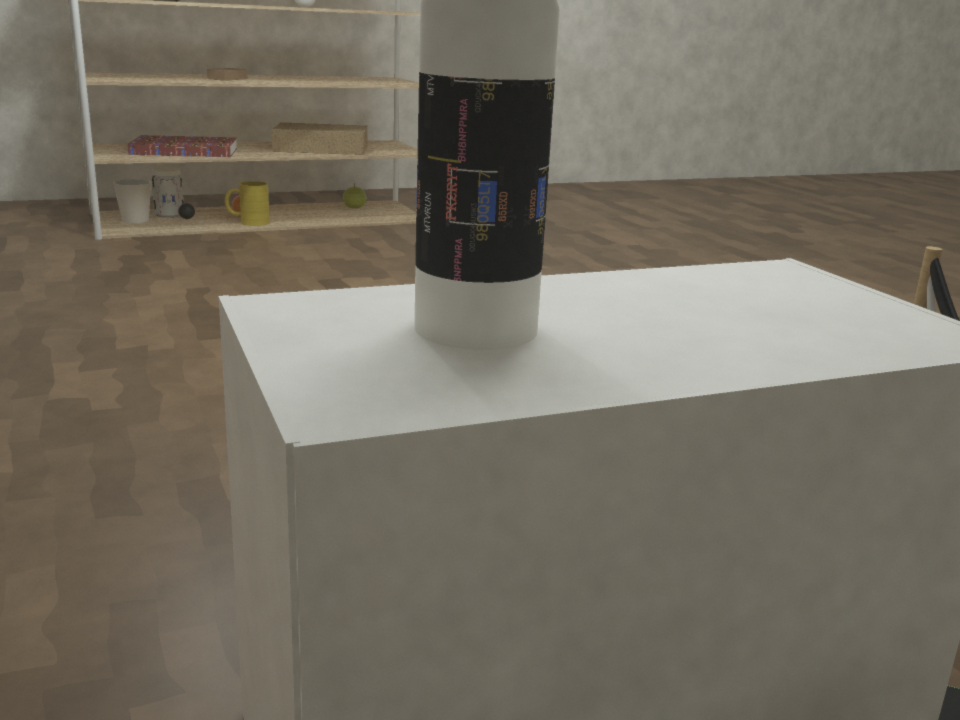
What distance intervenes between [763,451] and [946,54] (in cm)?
370.7

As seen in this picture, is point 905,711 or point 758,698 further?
point 905,711

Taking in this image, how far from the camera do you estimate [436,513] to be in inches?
17.65

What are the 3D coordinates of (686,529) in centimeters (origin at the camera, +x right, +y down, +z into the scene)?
(11.4, 9.4, 51.4)

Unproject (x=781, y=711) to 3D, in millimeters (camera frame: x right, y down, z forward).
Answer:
(195, 228, 602)

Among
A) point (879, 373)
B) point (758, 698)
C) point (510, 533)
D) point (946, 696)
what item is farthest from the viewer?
point (946, 696)

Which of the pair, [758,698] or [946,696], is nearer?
[758,698]

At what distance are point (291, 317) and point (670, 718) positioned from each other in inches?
13.28

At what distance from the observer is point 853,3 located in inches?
131.57

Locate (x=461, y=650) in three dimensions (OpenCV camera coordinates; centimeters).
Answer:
(-1.0, 15.1, 48.4)

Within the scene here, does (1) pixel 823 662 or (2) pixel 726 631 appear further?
(1) pixel 823 662

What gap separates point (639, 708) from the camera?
1.805ft

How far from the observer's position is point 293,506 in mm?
422

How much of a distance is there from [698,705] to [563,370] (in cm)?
23.2

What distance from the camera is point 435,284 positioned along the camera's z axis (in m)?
0.53

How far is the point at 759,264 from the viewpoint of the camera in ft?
2.48

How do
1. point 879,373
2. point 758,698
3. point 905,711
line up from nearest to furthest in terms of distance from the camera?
point 879,373
point 758,698
point 905,711

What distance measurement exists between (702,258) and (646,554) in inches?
70.24

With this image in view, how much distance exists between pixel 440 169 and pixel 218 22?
7.498 feet

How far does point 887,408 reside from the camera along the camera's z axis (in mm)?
541

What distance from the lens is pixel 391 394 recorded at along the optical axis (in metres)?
0.47

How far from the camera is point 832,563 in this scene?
0.57 metres

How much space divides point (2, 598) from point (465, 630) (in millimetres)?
577
